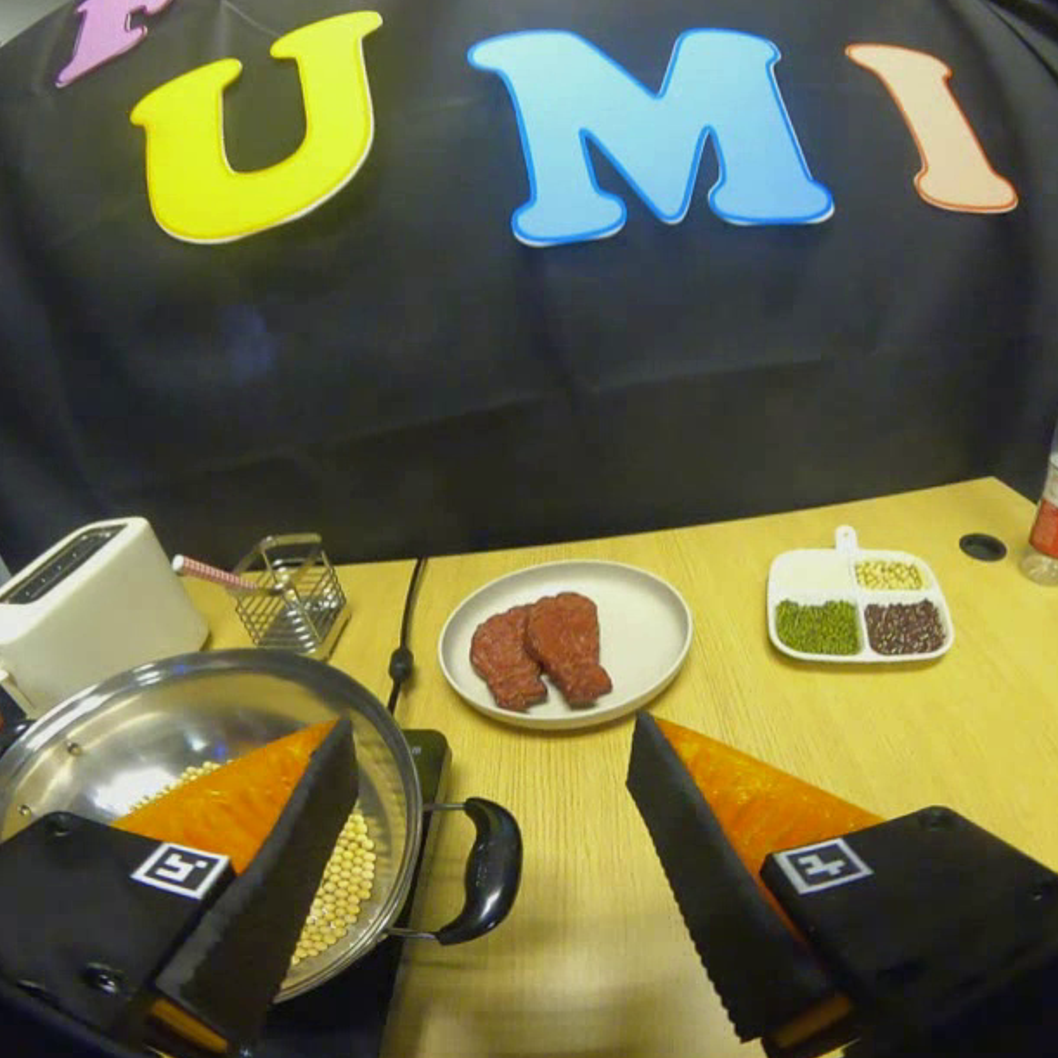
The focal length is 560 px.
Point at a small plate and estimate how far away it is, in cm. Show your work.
Position in the image: (646, 625)
Endpoints: (438, 654), (691, 637)
Apparent size = √((691 − 438)² + (654 − 637)²) = 254 px
Physical size ≈ 21.0 cm
Depth = focal length × physical size ÷ apparent size = 560 × 21.0 ÷ 254 = 46.3 cm
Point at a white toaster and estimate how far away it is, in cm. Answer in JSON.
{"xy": [92, 612], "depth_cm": 36.4}
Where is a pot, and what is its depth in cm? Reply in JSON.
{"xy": [184, 712], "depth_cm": 29.5}
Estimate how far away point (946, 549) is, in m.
0.442
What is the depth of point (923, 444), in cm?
54.3
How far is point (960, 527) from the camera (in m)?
0.468
